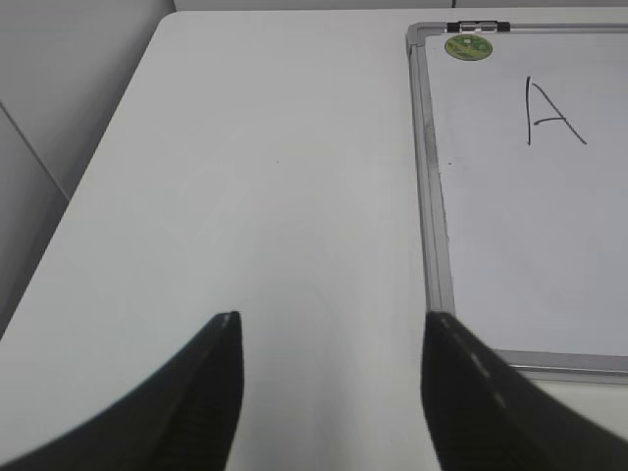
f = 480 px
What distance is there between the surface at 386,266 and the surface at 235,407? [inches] The real-world distance between the surface at 386,266 and the surface at 235,407 is approximately 12.1 in.
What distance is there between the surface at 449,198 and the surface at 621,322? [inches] The real-world distance between the surface at 449,198 and the surface at 621,322 is approximately 6.5 in.
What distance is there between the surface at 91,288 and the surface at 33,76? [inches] The real-world distance between the surface at 91,288 and the surface at 33,76 is approximately 9.2 in.
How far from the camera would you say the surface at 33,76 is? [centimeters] Looking through the camera, the surface at 33,76 is about 48.7 cm away.
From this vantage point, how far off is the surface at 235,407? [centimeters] From where the picture was taken, the surface at 235,407 is about 11.4 cm away.
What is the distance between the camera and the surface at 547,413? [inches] Measured from the camera, the surface at 547,413 is 2.9 in away.
